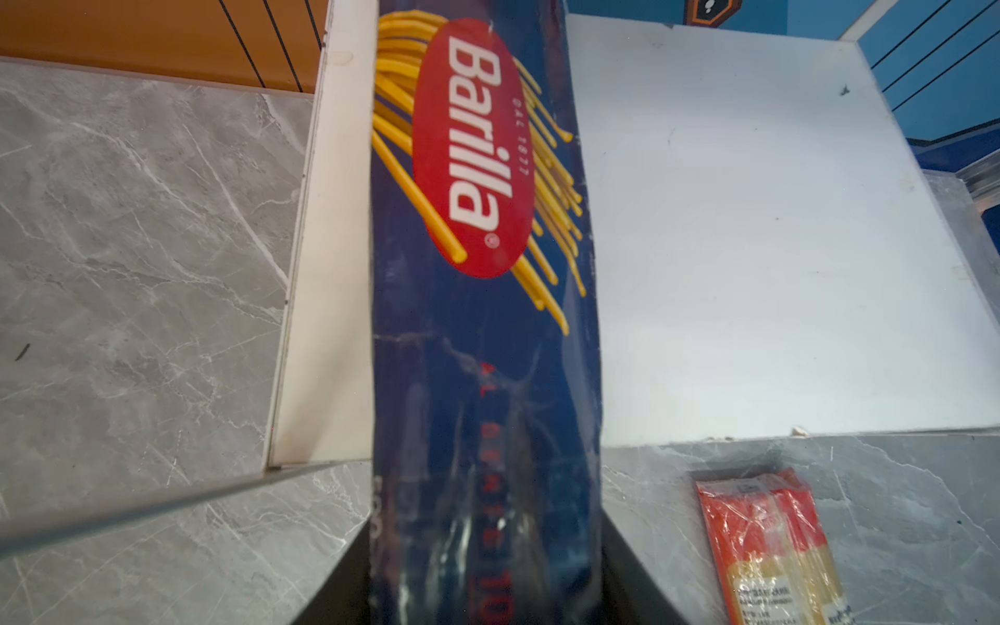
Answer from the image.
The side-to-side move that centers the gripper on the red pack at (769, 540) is 19.7 cm right.
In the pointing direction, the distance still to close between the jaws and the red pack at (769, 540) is 8.5 cm.
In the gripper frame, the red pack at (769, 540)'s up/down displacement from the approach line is 15.6 cm down.
